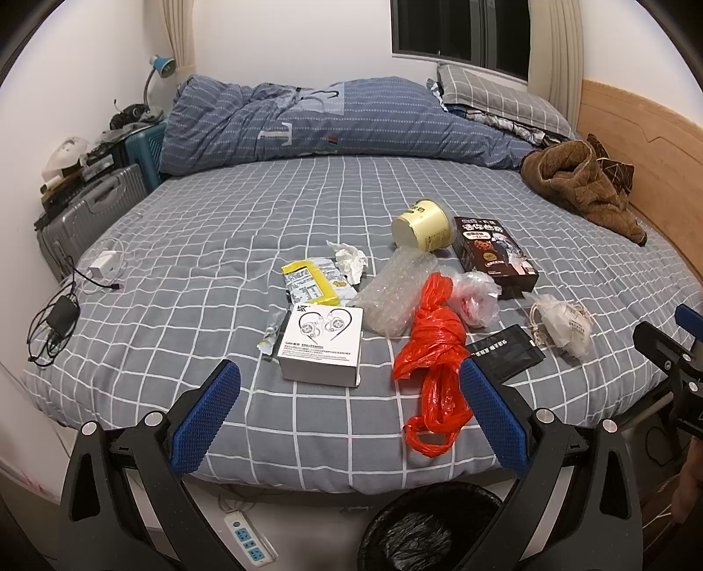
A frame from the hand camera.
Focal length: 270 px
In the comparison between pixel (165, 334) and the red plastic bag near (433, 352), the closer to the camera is the red plastic bag near (433, 352).
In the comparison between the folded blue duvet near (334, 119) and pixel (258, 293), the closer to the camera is pixel (258, 293).
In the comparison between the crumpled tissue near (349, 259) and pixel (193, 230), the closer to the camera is the crumpled tissue near (349, 259).
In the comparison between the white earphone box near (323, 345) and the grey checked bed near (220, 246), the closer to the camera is the white earphone box.
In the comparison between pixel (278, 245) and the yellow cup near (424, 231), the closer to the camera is the yellow cup near (424, 231).
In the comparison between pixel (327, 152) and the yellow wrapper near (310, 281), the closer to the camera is the yellow wrapper near (310, 281).
